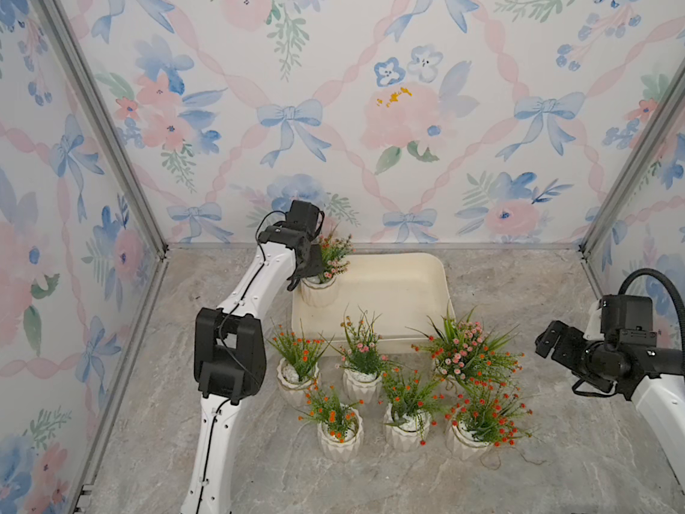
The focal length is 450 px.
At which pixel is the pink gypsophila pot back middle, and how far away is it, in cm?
(361, 359), 88.4 cm
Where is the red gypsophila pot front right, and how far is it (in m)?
(487, 414), 0.775 m
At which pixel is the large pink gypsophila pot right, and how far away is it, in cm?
(462, 351), 85.1 cm
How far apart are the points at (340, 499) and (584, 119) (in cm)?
94.8
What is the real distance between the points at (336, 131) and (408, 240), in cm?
38.5
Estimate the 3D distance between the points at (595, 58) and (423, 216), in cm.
49.5
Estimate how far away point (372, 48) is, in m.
0.881
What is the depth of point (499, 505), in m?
0.823
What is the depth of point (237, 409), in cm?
65.4
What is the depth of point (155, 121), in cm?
98.6
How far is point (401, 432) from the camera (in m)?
0.833
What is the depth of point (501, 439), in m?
0.750
